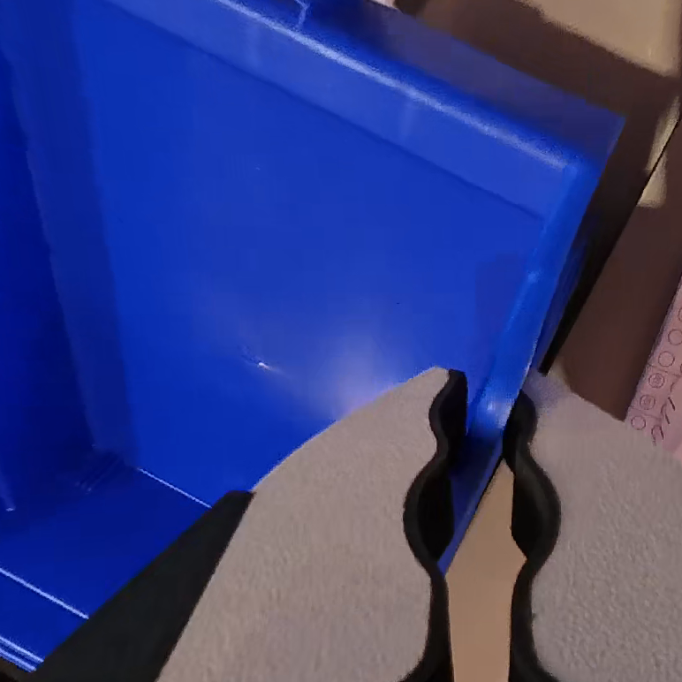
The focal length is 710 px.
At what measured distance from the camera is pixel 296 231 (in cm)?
24.6

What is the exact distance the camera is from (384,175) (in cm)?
21.3

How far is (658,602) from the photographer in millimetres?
69

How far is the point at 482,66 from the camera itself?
0.500 ft

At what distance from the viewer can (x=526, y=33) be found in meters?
0.33

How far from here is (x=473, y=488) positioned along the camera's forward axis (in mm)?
134

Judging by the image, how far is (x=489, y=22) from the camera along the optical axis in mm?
337
